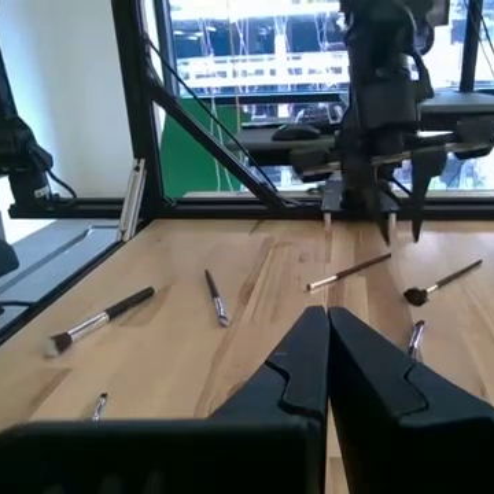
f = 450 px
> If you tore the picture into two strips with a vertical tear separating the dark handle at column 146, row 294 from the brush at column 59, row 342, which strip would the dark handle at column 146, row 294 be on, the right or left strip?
right
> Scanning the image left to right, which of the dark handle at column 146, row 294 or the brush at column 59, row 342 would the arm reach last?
the dark handle
